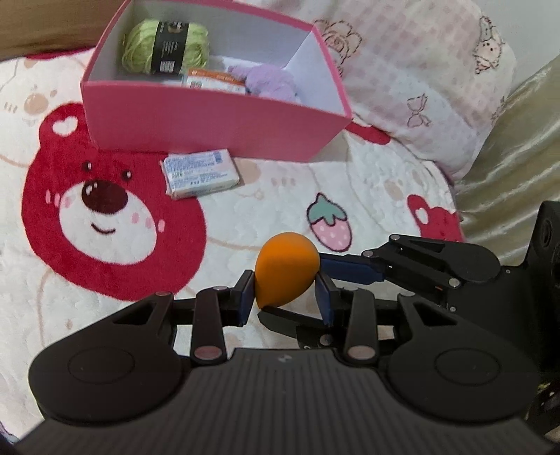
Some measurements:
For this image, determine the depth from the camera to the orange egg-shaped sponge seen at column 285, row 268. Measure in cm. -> 15 centimeters
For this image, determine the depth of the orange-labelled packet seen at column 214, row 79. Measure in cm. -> 30 centimeters
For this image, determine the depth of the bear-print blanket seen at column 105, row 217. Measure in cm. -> 22 centimeters
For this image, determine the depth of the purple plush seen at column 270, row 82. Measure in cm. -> 31 centimeters
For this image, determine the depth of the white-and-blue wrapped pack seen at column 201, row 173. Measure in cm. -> 27 centimeters
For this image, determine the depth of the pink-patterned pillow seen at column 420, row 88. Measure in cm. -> 41 centimeters
